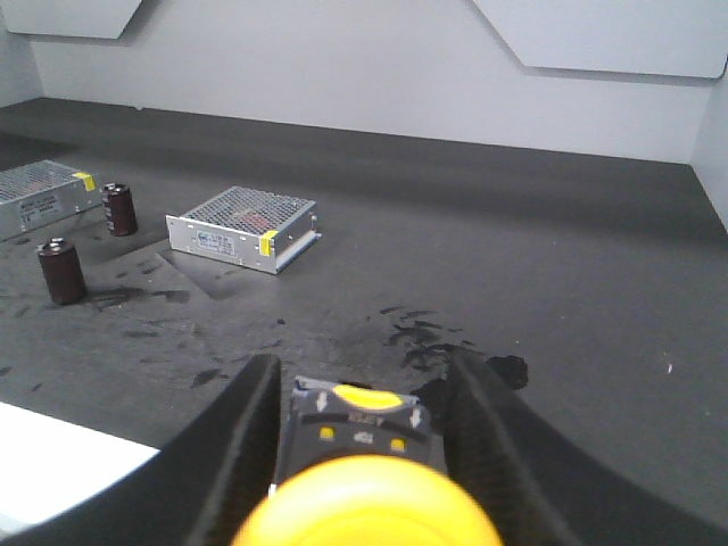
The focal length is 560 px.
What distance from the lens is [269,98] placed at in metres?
1.043

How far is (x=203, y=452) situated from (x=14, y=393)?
15.77 inches

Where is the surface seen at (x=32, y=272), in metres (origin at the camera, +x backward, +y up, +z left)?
(-0.551, -0.017, 0.322)

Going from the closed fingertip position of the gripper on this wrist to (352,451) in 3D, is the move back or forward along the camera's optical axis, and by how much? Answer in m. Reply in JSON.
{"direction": "back", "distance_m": 0.024}

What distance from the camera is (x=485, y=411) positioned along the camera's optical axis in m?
0.091

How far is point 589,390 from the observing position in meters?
0.412

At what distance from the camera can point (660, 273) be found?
22.30 inches

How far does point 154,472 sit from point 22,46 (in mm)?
1349

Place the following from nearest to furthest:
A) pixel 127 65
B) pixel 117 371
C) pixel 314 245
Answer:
1. pixel 117 371
2. pixel 314 245
3. pixel 127 65

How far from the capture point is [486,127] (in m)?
0.943

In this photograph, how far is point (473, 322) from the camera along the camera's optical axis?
487 millimetres

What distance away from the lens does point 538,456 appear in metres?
0.078

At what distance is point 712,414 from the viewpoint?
39.2cm

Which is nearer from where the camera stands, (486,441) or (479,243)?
(486,441)

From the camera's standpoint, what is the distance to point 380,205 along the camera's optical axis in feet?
2.333

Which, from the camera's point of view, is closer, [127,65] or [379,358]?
[379,358]

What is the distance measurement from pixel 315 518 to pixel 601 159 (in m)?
0.911

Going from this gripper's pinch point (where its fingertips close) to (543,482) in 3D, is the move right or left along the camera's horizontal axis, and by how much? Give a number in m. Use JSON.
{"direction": "right", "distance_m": 0.023}

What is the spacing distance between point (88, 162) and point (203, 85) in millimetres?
316

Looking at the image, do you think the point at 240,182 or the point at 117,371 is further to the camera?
the point at 240,182

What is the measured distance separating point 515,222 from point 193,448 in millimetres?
631

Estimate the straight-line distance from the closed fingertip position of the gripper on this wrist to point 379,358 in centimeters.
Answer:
32.6

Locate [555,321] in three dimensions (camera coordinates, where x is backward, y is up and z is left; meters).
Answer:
(-0.490, -0.058, -0.168)

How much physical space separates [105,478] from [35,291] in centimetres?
27.8

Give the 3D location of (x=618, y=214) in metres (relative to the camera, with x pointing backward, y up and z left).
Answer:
(-0.697, 0.050, -0.315)

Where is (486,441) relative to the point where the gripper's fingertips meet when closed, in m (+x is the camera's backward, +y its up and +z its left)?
(0.031, 0.001, -0.019)

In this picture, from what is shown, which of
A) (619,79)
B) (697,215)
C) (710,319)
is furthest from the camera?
(619,79)
